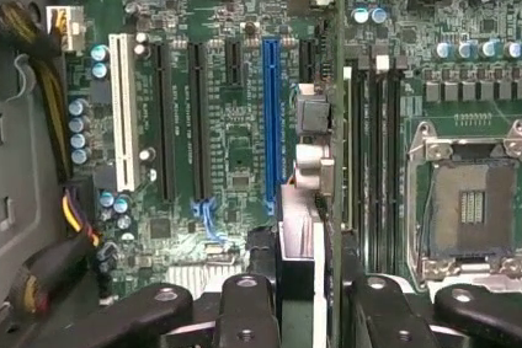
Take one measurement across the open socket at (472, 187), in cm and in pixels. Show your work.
Real span ≈ 8.0 cm
Opposite edges: (472, 138), (472, 272)
Span in pixels = 272 - 138 = 134 px
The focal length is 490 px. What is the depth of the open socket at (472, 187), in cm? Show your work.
Distance from the camera = focal length * real span / span in pixels = 490 * 8.0 / 134 = 29.3 cm
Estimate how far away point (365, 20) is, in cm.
26.2
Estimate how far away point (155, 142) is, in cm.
27.4
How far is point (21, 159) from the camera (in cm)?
23.5
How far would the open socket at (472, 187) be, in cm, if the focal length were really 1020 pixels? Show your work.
Distance from the camera = focal length * real span / span in pixels = 1020 * 8.0 / 134 = 60.9 cm
